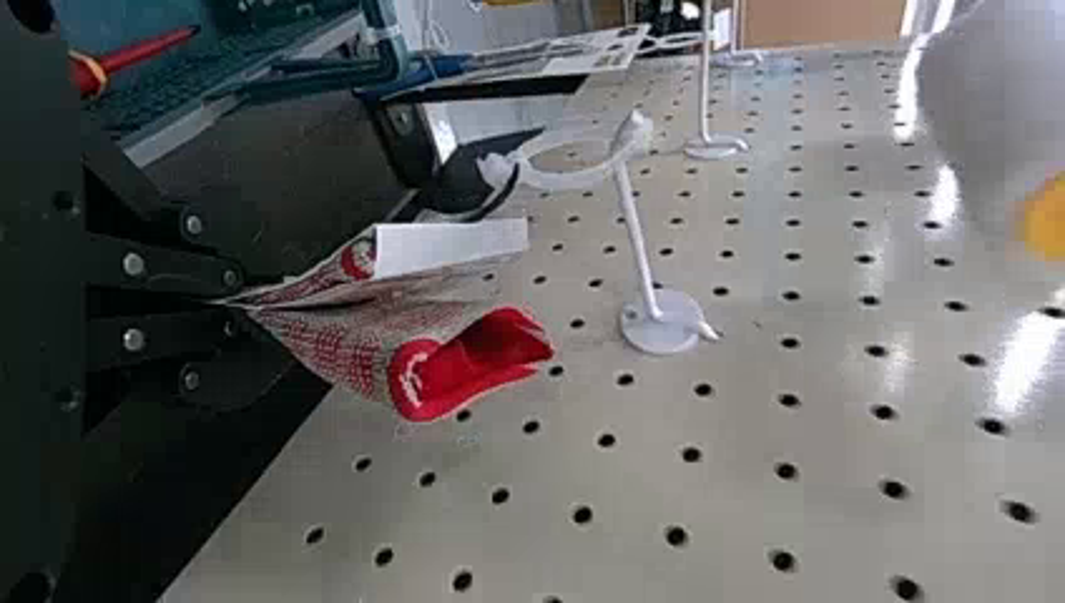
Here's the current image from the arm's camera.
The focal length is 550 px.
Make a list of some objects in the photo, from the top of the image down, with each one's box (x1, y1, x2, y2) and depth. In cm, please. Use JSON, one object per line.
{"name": "white plastic stand", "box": [683, 0, 749, 161], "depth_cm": 34.7}
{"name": "white plastic stand", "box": [711, 0, 764, 68], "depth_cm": 46.8}
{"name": "white plastic stand", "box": [477, 111, 721, 354], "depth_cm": 22.8}

